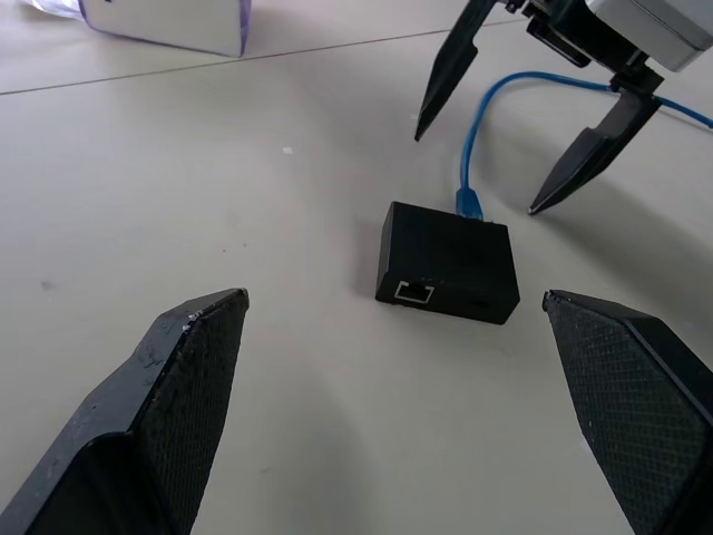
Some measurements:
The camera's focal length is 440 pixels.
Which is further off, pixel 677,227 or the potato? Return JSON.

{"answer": null}

